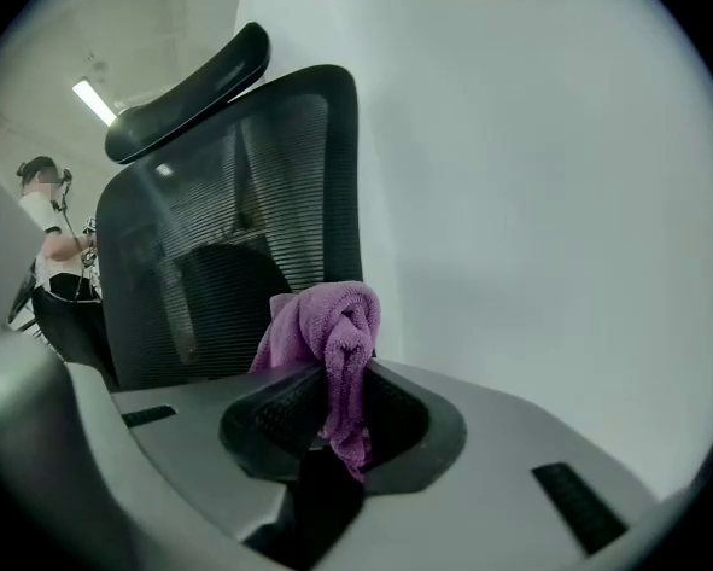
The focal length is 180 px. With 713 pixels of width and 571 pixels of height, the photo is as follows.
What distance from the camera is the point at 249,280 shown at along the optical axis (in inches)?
7.27

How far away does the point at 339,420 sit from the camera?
9.6 cm

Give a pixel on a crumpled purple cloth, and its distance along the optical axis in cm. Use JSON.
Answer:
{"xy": [331, 337], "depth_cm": 9.6}

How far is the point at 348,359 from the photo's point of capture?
96 mm

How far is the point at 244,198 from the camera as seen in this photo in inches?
7.22

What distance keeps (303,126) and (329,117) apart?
0.126 feet

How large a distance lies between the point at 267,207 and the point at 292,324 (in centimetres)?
15.2

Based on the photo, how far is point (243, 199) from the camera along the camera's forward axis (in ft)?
0.60

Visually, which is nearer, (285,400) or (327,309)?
(285,400)

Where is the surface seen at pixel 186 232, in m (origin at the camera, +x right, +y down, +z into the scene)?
(-0.231, -0.068, 0.184)

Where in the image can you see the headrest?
[190, 83]

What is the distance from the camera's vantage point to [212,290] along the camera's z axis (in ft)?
0.59

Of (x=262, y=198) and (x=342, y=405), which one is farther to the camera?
(x=262, y=198)

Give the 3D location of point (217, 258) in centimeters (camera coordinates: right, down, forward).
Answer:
(-16.2, -2.9, 17.9)

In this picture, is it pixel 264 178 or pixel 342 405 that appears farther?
pixel 264 178

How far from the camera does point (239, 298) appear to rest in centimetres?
18.4

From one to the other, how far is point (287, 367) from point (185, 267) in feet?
0.71

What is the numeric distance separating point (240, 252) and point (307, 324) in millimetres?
142

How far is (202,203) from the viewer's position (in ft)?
0.61
